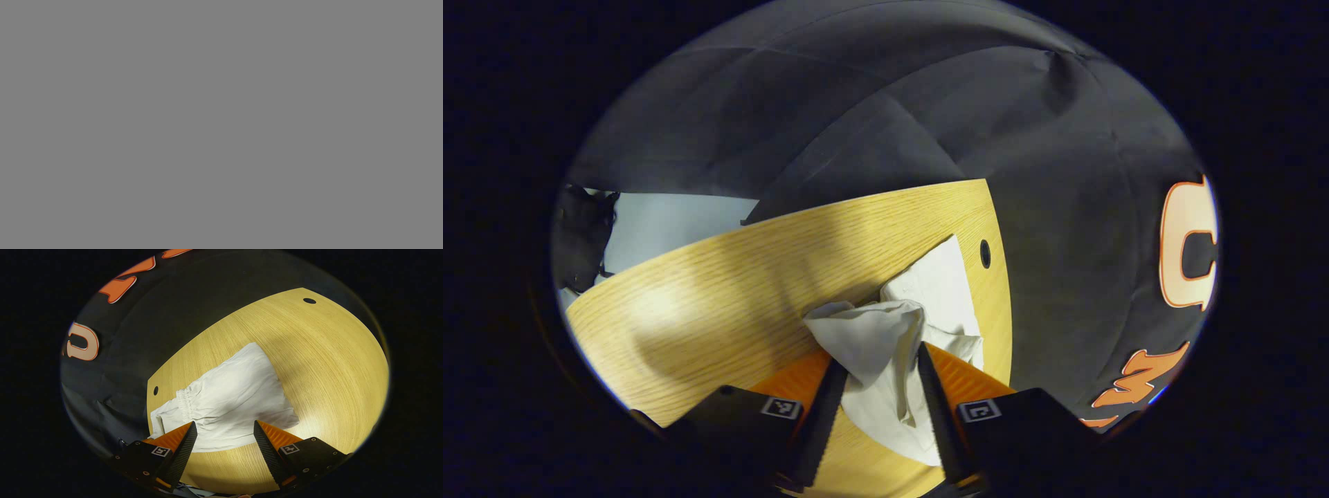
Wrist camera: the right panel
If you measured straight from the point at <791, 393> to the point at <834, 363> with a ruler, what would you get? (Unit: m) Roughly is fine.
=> ~0.04 m
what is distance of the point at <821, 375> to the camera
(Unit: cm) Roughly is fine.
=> Roughly 9 cm.
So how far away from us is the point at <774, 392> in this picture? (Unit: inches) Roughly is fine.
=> Close to 3 in.
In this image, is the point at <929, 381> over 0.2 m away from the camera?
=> No.
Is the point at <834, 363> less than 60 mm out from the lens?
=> No.
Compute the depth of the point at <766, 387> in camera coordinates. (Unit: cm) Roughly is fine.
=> It's roughly 7 cm from the lens.
